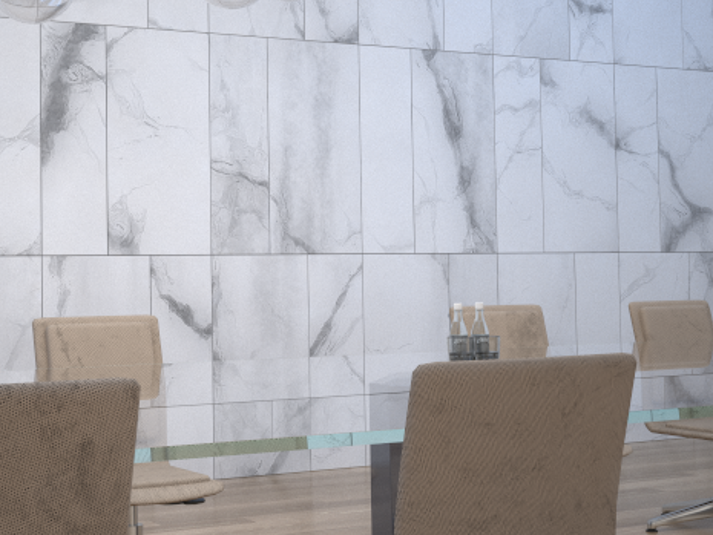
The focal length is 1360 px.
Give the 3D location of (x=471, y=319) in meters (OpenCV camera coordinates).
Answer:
(0.48, 0.22, 5.83)

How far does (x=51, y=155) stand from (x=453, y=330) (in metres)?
3.56

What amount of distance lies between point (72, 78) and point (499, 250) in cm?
298

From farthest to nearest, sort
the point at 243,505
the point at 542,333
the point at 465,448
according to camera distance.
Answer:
1. the point at 243,505
2. the point at 542,333
3. the point at 465,448

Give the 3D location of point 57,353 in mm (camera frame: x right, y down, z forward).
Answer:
(-1070, 309, 4811)

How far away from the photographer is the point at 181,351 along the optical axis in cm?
746

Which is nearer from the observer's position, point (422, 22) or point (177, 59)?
point (177, 59)

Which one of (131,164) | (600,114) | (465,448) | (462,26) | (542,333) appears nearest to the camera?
(465,448)

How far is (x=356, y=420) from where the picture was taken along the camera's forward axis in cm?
289

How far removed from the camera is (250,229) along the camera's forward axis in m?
7.70

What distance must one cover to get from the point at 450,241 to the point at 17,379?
4721 millimetres

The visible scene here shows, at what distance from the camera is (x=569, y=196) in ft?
29.4

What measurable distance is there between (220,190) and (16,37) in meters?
1.43

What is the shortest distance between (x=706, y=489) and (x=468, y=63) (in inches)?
115

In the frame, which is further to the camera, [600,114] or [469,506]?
[600,114]

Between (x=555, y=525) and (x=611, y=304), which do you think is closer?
(x=555, y=525)

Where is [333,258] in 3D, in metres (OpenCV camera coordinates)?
(-0.14, -0.06, 8.00)

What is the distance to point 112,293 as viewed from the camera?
23.8ft

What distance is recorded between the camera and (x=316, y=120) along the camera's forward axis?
313 inches

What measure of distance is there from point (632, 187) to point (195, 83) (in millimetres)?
3267

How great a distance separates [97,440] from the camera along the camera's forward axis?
6.60 ft

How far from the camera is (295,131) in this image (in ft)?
25.8

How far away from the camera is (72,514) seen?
201 centimetres
